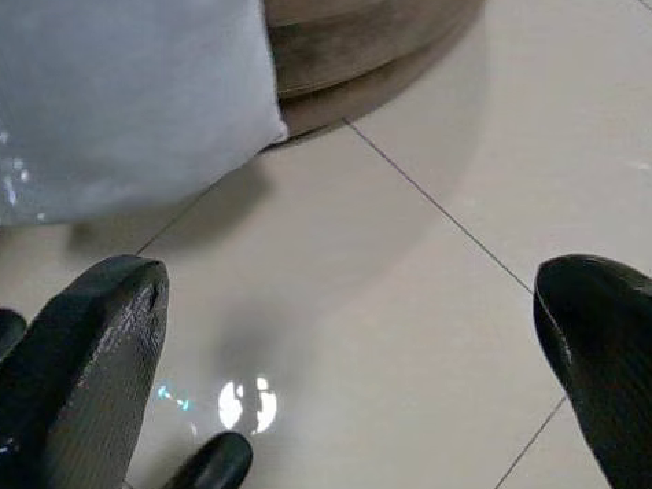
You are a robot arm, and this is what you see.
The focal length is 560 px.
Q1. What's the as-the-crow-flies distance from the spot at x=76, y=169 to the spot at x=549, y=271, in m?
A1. About 0.358 meters.

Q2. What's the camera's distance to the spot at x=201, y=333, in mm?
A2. About 733 millimeters.

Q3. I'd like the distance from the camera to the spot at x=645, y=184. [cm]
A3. About 89.4 centimeters.

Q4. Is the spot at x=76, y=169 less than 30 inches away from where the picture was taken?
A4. Yes.

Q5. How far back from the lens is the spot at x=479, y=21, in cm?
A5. About 91.3 centimeters.

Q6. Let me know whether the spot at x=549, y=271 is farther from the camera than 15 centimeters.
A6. No.

